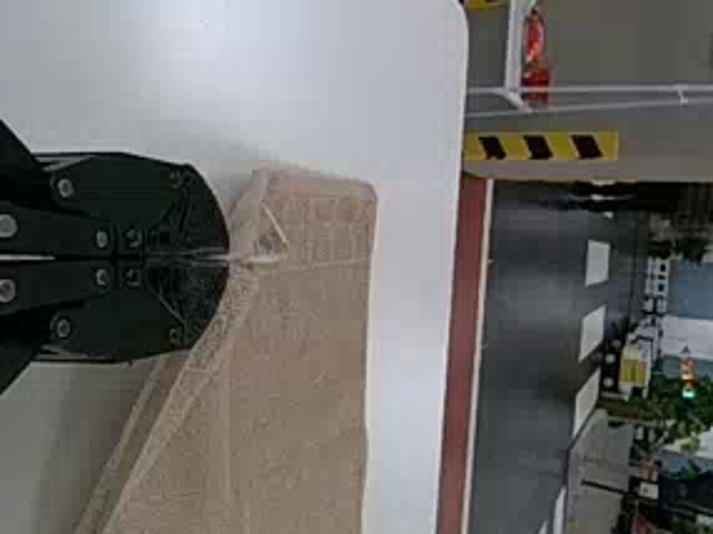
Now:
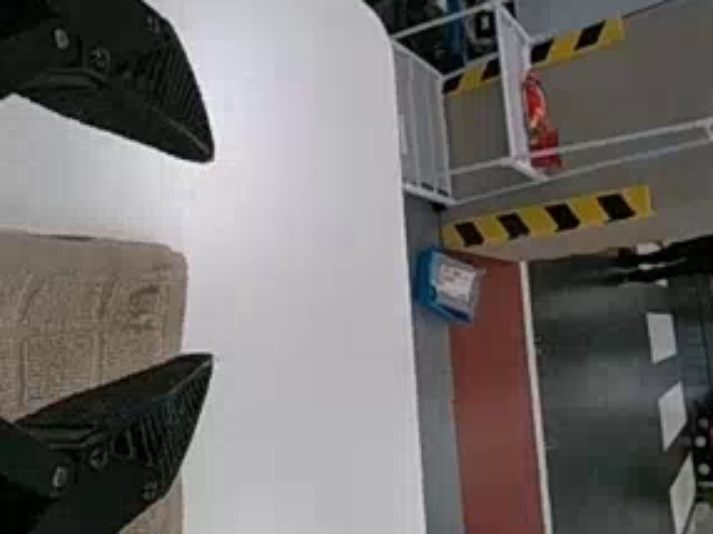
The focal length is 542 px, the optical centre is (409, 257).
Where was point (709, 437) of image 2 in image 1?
[618, 356]
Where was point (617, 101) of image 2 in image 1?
[608, 48]
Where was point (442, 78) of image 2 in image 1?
out of view
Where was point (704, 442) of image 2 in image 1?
[613, 360]
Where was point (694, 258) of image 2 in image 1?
[641, 198]
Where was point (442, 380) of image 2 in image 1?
hidden
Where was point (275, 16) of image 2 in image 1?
[412, 22]
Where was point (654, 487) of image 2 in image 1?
[563, 392]
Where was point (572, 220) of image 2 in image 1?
[545, 152]
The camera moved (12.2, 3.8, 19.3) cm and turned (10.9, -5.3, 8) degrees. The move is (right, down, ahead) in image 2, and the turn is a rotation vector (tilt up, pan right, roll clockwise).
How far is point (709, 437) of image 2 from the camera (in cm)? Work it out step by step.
Match in image 1: (618, 356)
Lens distortion: small
Without the rotation = (618, 356) rotated by (-10.9, 5.3, -8) degrees = (711, 437)
Parallax in x = 711 - 709 = 2 px, too small to triangulate
Depth ~ 759.2 cm
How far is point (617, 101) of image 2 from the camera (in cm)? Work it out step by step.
Match in image 1: (608, 48)
Lens distortion: small
Without the rotation = (608, 48) rotated by (-10.9, 5.3, -8) degrees = (630, 126)
Parallax in y = 126 - 101 = 25 px
Pixels from centre = 126 - 257 = -131 px
Depth = (focal length * move down - pixels from centre * move ahead) / parallax = (542 * 3.8 - (-131) * 19.3) / 25 = (2059.6 - (-2528.3)) / 25 = 4587.9 / 25 = 183.5 cm
